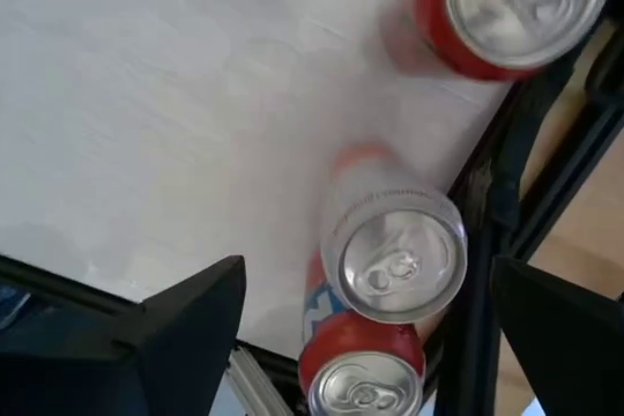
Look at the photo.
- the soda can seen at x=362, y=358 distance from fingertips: 7.9 centimetres
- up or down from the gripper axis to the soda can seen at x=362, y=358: down
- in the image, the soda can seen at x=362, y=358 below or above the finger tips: below
